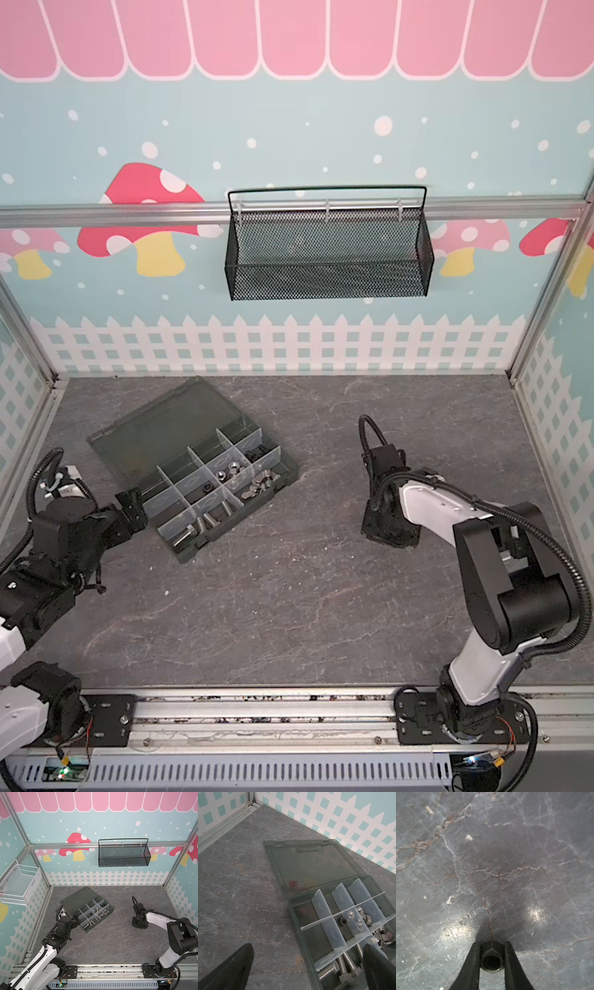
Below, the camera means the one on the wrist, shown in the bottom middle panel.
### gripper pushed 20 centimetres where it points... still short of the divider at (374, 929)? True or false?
False

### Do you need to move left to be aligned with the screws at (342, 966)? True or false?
False

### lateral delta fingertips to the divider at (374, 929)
Probably 16.3 centimetres right.

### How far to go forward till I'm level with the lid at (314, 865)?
Something like 30.2 centimetres.

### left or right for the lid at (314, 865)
It's right for the lid at (314, 865).

